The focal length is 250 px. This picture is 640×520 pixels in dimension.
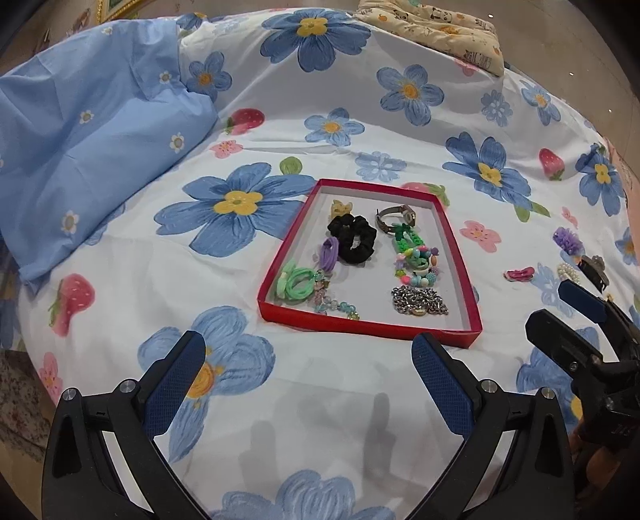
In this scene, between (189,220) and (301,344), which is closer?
(301,344)

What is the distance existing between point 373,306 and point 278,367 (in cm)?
12.5

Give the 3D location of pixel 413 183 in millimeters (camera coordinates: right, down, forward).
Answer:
(208, -159, 442)

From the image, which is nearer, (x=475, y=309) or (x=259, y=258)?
(x=475, y=309)

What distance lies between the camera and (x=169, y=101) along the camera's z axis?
474 mm

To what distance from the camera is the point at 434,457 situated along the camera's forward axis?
10.3 cm

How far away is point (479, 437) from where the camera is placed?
0.137 ft

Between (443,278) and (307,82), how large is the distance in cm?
54.9

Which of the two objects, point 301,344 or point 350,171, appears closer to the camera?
point 301,344

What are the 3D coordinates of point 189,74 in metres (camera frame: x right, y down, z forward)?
(-0.365, -0.576, 0.520)

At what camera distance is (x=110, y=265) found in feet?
0.879

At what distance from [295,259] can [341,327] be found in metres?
0.115

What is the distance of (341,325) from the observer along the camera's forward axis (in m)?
0.200

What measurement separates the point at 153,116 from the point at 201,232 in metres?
0.390

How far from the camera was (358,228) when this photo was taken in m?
0.318

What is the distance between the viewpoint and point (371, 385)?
0.142m

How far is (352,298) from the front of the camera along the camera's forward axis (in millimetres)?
248
